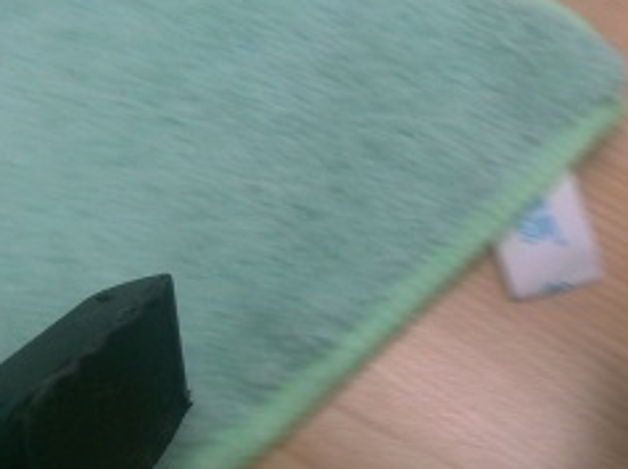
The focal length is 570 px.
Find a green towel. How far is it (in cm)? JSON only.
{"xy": [270, 122], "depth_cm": 13.0}
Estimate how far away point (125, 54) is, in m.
0.135
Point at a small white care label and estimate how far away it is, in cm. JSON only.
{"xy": [550, 262], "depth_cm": 12.4}
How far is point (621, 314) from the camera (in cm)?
12.0
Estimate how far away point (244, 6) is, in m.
0.143
